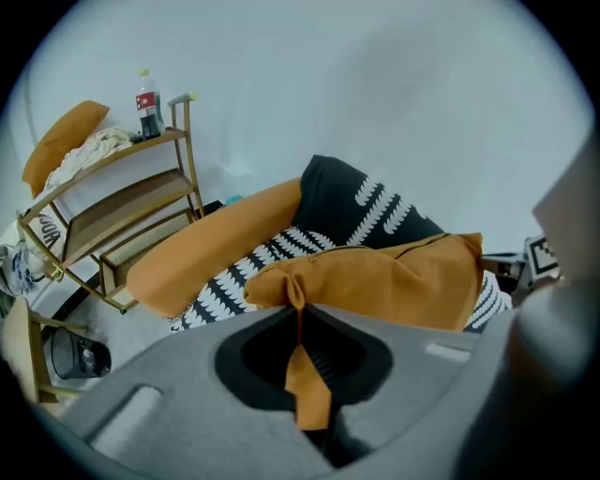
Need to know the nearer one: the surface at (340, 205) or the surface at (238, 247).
The surface at (238, 247) is nearer the lens.

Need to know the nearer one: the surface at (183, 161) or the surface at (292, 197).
The surface at (292, 197) is nearer the lens.

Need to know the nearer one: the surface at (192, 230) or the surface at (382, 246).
The surface at (192, 230) is nearer the lens.

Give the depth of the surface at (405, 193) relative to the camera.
I'd estimate 40.3 centimeters.

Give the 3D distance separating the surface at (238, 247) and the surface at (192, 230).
Roughly 12.4 centimeters.

